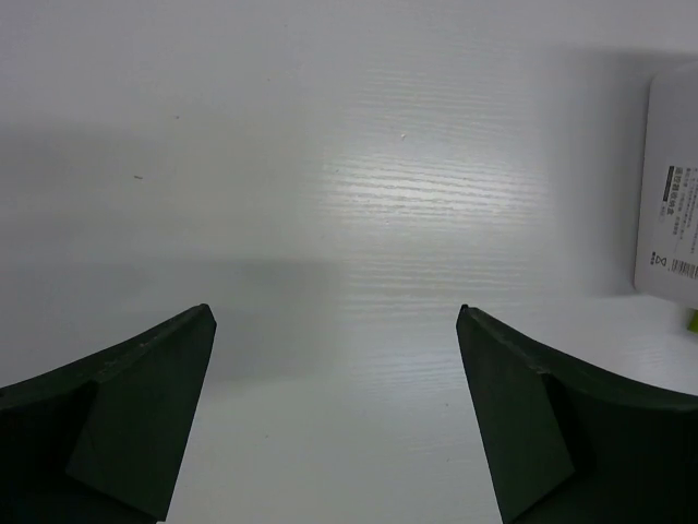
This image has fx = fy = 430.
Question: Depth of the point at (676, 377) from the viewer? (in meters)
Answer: 0.312 m or so.

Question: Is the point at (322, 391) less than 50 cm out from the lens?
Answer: Yep.

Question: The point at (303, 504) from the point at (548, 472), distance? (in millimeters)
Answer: ~219 mm

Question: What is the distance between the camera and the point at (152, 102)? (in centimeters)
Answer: About 20.6 cm.

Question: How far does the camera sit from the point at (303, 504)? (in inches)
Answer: 10.3 in or so.

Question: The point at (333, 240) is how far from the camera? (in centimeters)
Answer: Around 23.7 cm.

